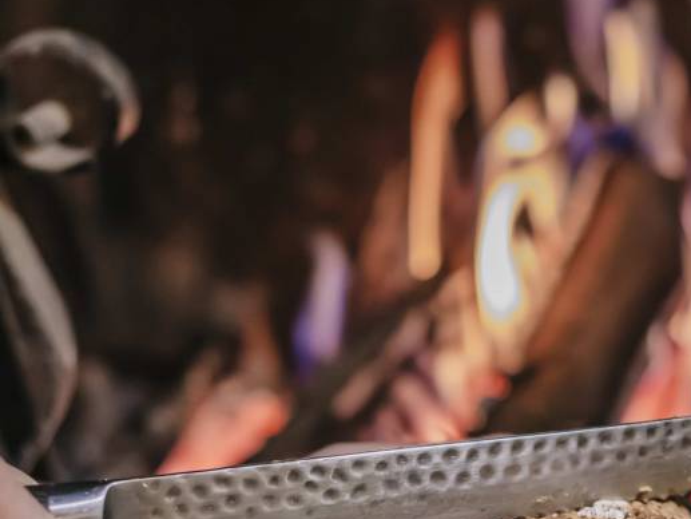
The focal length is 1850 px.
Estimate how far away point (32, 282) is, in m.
0.82
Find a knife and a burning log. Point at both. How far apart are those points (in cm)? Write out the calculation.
Knife: pixel (404, 490), depth ≈ 64.5 cm
Burning log: pixel (598, 312), depth ≈ 92.1 cm
Gap in the image plane ≈ 10.5 cm
Depth gap = 92.1 - 64.5 = 27.6 cm
Straight-line distance = √(gap in the image plane² + depth gap²) = √(10.5² + 27.6²) = 29.5 cm
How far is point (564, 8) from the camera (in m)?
0.90
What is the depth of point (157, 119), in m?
0.91
